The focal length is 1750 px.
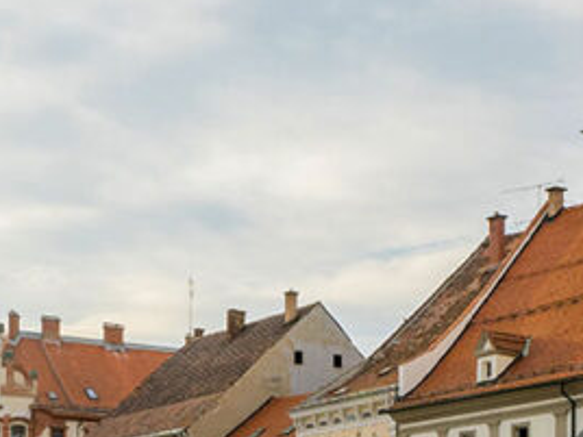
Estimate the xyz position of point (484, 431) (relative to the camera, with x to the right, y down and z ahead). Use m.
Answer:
(6.37, 7.06, 57.98)

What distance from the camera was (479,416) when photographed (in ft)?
191

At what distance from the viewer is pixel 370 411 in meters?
63.4

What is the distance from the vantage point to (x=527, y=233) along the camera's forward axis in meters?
65.2

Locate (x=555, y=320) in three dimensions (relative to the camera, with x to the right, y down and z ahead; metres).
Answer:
(8.75, 3.40, 58.30)

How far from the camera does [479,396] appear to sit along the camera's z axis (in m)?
57.9

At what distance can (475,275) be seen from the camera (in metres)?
67.4

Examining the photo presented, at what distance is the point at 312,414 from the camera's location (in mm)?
67325

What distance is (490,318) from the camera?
62.3m

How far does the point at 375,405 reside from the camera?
6307 centimetres

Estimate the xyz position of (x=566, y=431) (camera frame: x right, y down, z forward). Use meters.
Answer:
(8.54, 6.63, 54.48)

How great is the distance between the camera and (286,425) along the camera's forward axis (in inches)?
2893
